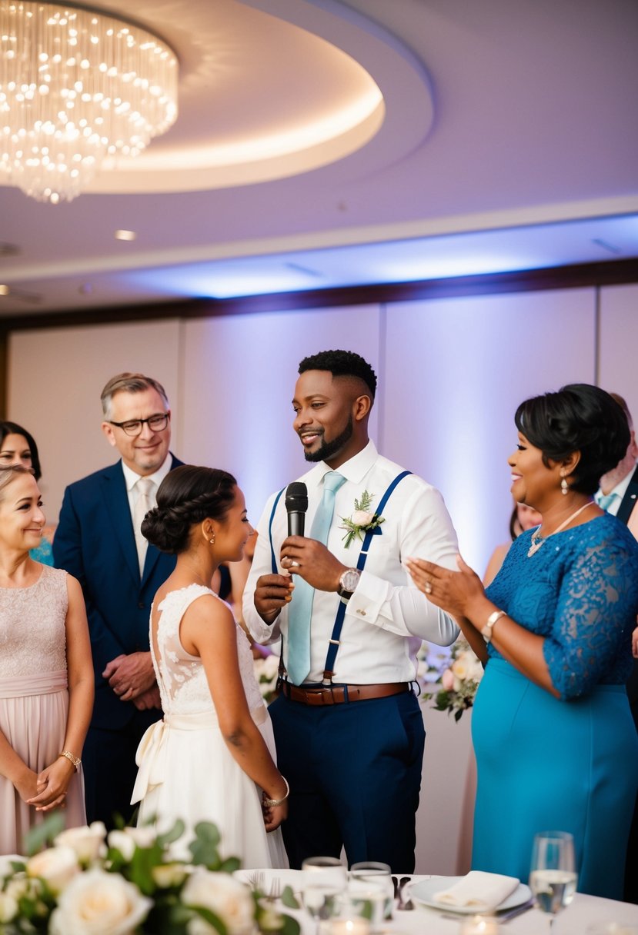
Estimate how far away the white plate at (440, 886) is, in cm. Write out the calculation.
Opposite edges: (407, 892), (530, 899)
Physical size ≈ 22.5 cm
Apparent size = √((530 - 407)² + (899 - 892)²) = 123 px
Focal length ≈ 1060 px
Depth = focal length × physical size / apparent size = 1060 × 22.5 / 123 = 193.9 cm
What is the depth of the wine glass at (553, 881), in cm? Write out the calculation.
Opposite edges: (552, 831), (552, 932)
Physical size ≈ 15.4 cm
Apparent size = 932 - 831 = 101 px
Depth = focal length × physical size / apparent size = 1060 × 15.4 / 101 = 161.6 cm
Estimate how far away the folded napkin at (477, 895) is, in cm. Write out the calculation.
Opposite edges: (435, 900), (519, 880)
Physical size ≈ 15.5 cm
Apparent size = √((519 - 435)² + (900 - 880)²) = 86 px
Depth = focal length × physical size / apparent size = 1060 × 15.5 / 86 = 191.0 cm
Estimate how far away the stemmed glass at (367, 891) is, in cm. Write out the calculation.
Opposite edges: (373, 862), (373, 927)
Physical size ≈ 9.7 cm
Apparent size = 927 - 862 = 65 px
Depth = focal length × physical size / apparent size = 1060 × 9.7 / 65 = 158.2 cm
